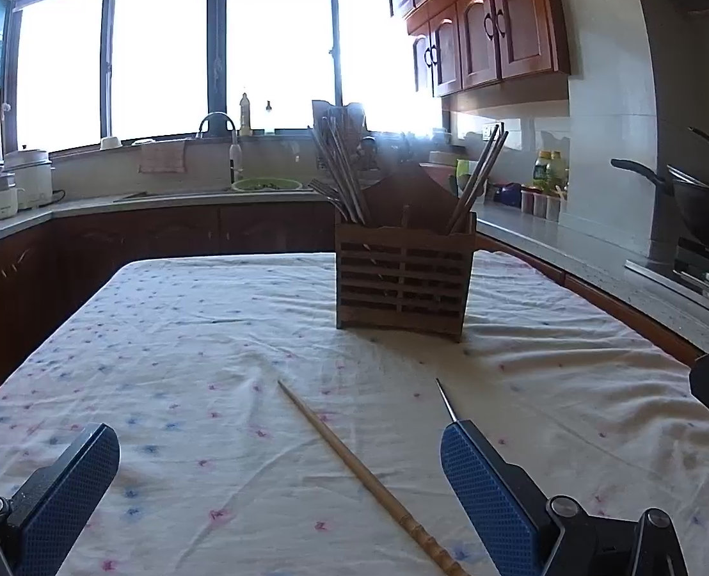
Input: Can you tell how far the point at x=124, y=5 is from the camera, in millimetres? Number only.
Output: 1565
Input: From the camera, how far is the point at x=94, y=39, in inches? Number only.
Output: 62
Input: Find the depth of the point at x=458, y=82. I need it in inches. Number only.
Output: 58
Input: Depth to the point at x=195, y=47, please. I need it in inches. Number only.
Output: 70
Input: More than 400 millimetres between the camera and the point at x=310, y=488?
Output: no
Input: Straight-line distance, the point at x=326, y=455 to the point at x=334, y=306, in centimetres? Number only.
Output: 27
